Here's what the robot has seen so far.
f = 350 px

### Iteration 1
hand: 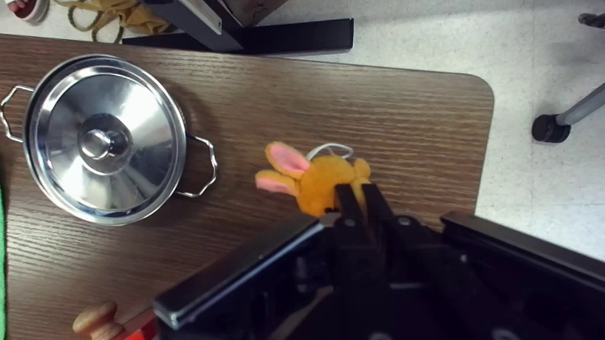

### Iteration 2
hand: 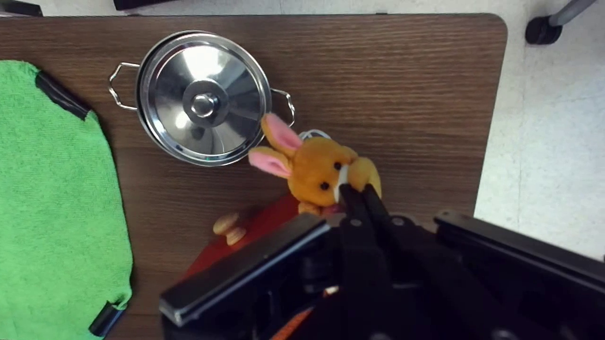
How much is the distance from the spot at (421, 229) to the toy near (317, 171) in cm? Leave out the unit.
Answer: 5.8
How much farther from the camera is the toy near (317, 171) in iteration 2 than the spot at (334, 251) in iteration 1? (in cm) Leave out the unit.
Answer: 5.0
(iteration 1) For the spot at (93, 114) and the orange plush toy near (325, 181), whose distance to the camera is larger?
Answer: spot at (93, 114)
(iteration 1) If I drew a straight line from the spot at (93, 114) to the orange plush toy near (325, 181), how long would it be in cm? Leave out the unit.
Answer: 14.6
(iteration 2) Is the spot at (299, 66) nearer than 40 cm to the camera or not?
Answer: Yep.
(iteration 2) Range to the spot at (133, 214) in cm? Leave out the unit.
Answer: 33.2
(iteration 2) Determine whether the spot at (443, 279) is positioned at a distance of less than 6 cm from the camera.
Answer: Nope.
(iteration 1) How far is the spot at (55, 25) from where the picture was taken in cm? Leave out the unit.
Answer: 105.7
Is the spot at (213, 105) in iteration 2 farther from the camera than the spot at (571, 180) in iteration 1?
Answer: Nope.
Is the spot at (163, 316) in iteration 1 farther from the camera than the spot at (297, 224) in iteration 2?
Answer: Nope.
